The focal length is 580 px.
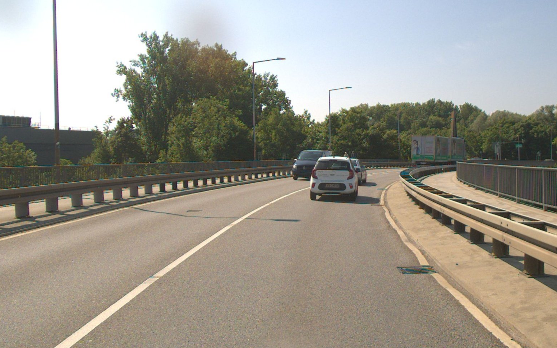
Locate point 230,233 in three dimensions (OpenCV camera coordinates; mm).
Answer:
(-908, 1089, 11173)

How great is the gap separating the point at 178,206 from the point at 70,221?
165 inches

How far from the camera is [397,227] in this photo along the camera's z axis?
12197 millimetres

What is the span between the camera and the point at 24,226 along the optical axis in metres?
12.0

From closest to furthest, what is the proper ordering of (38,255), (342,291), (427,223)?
(342,291) < (38,255) < (427,223)

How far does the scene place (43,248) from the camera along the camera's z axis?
960cm

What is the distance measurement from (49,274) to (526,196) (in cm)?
1227

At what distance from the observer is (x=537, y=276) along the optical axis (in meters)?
6.56

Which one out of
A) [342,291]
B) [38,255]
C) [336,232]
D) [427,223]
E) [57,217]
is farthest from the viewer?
[57,217]

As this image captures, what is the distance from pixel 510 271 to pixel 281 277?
2.80 meters

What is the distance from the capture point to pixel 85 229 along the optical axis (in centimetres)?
1204

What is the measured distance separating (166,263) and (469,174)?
19917mm

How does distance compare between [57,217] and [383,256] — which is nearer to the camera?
[383,256]

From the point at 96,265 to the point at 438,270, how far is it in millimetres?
4607

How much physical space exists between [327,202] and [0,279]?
1301 cm

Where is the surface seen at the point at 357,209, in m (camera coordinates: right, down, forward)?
(2.30, 0.98, 16.77)

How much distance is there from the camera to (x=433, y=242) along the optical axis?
973cm

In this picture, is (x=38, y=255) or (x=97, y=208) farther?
(x=97, y=208)

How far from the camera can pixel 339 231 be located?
38.9ft

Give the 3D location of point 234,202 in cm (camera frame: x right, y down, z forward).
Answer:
(-139, 86, 1870)

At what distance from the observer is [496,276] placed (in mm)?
6829

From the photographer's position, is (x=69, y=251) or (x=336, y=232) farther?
(x=336, y=232)

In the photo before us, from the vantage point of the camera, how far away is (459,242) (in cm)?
943
